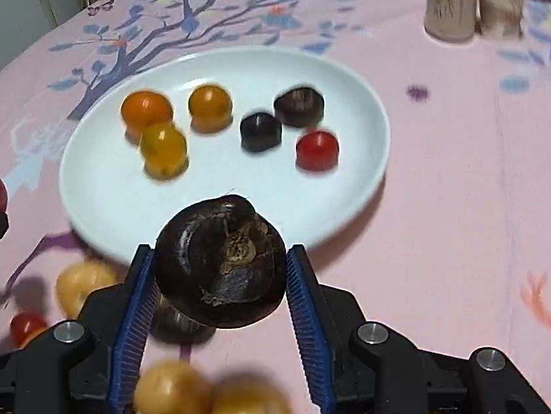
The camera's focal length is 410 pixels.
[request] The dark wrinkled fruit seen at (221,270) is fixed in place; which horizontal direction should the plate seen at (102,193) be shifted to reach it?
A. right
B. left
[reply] A. right
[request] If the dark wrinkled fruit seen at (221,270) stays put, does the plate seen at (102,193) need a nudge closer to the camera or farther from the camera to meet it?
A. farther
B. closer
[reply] B. closer
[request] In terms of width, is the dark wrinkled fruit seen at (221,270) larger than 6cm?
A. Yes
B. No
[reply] B. No
